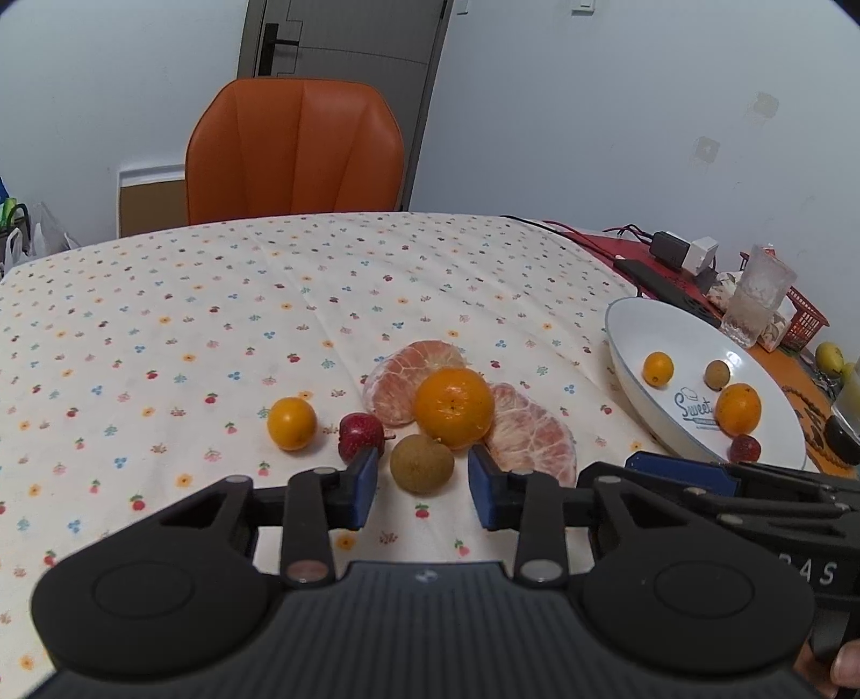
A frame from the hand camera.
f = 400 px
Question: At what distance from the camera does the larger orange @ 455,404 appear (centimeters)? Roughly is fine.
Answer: Approximately 18 cm.

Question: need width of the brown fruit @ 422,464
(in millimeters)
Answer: Just about 28 mm.

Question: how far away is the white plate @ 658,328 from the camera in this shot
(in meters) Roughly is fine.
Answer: 0.31 m or so.

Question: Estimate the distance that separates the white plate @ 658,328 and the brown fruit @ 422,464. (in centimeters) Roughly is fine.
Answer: approx 26 cm

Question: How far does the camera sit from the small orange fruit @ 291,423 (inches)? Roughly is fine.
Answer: The depth is 7 in.

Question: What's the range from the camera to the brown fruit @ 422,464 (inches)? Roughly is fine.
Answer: Maybe 7 in.

